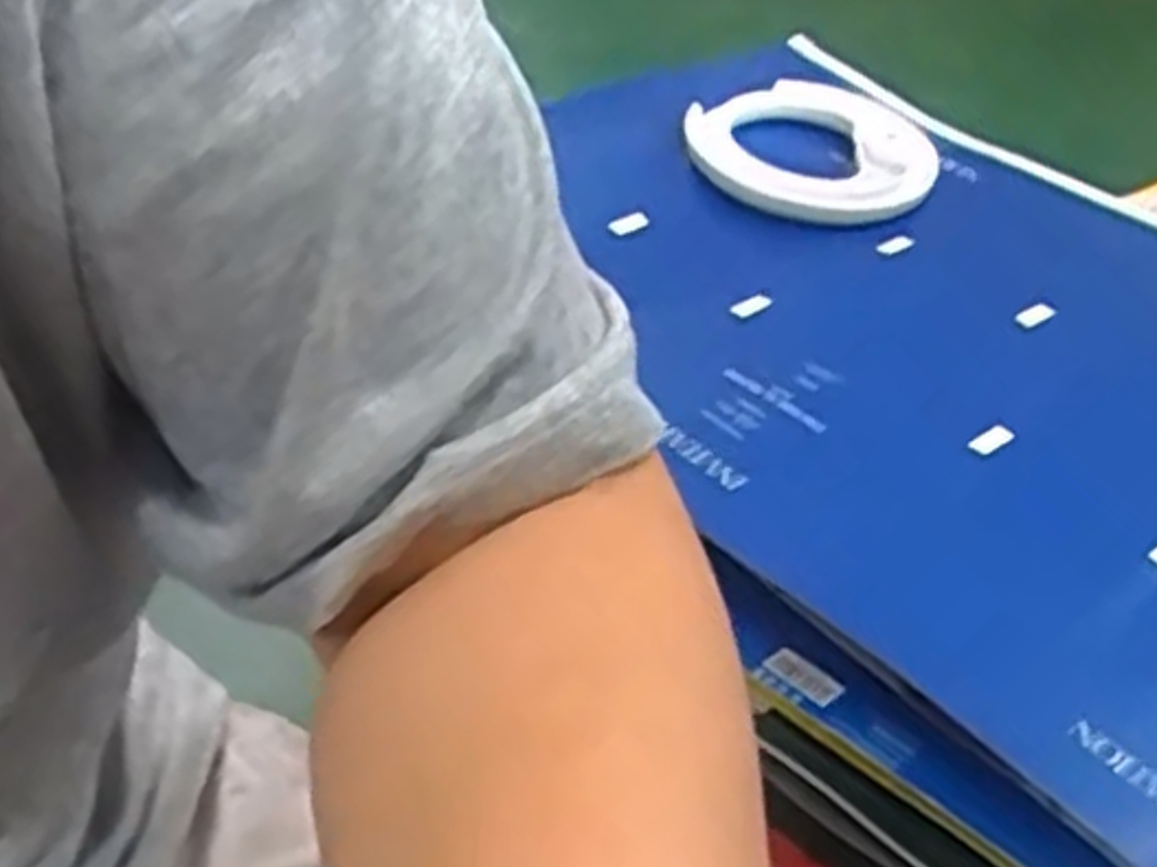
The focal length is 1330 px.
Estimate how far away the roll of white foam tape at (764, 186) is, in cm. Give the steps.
Endpoints: (682, 126), (938, 177)
Actual size ~ 14.5 cm
Size in the image = sqrt((938 - 682)**2 + (177 - 126)**2) = 261 px
Depth = focal length * actual size / size in the image = 1330 * 14.5 / 261 = 73.9 cm
